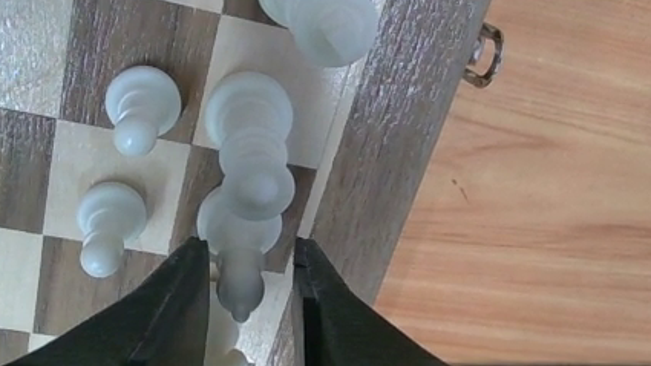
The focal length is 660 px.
Q: What's the camera's distance to the white pawn @ column 141, row 100?
A: 9.7 cm
B: 13.9 cm
C: 19.8 cm
D: 28.2 cm
A: B
Q: For the white pawn @ column 141, row 100, is its width over 3.7 cm?
A: No
B: Yes
A: A
